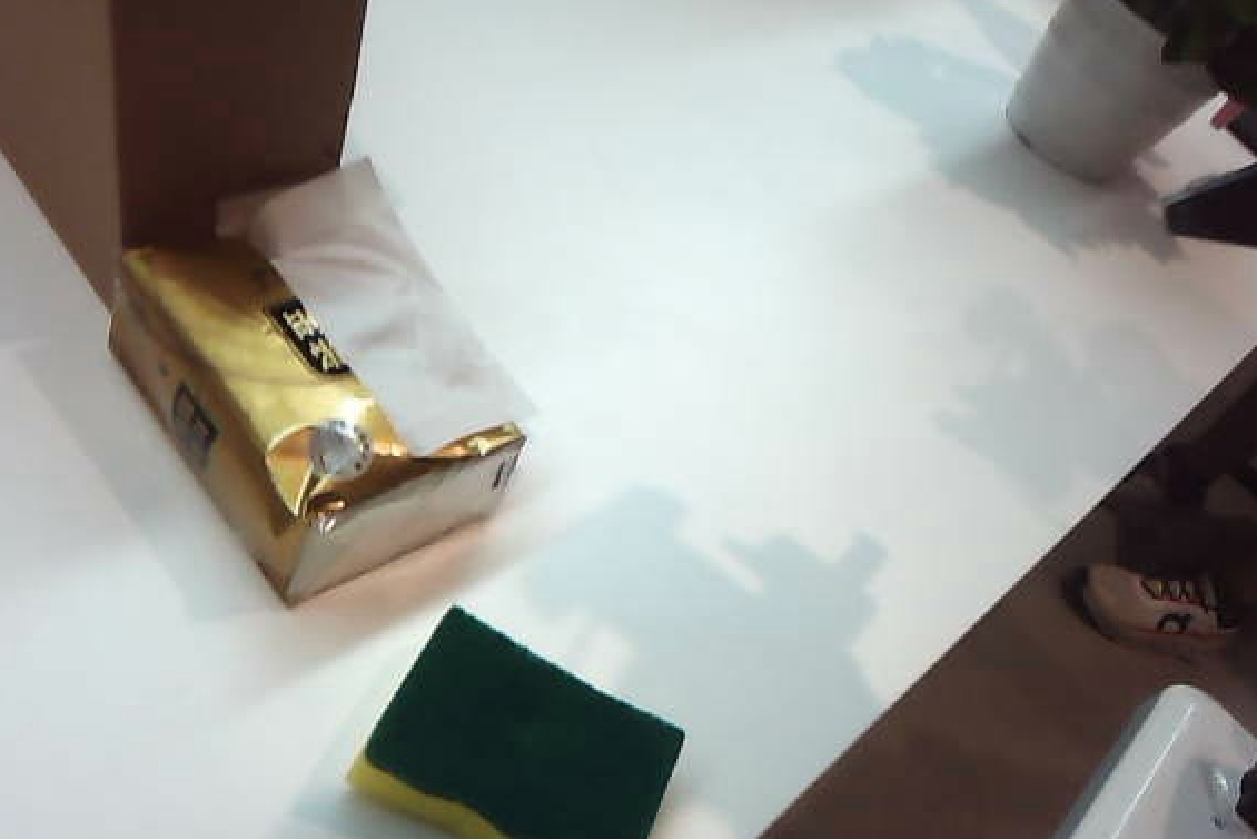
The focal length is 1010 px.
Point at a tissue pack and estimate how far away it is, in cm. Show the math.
Pixel: (297, 452)
Endpoints: (111, 318), (434, 536)
Size in the image = √((434 - 111)² + (536 - 318)²) = 390 px
Physical size ≈ 14.9 cm
Distance from the camera = focal length · physical size / size in the image = 1010 · 14.9 / 390 = 38.6 cm
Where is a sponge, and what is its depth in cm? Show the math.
Pixel: (495, 744)
Endpoints: (397, 693), (649, 831)
Size in the image = √((649 - 397)² + (831 - 693)²) = 287 px
Physical size ≈ 10.0 cm
Distance from the camera = focal length · physical size / size in the image = 1010 · 10.0 / 287 = 35.2 cm
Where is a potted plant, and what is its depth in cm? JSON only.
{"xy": [1137, 52], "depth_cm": 78.4}
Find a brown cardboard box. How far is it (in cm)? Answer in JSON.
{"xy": [143, 99], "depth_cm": 33.7}
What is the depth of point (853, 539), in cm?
52.2
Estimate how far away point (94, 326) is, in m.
0.419
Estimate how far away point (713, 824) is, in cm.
39.8
